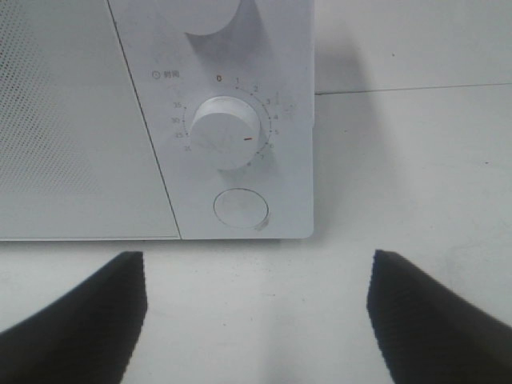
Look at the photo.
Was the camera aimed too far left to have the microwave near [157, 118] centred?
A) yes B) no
B
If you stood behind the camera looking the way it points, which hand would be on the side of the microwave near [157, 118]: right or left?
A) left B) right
A
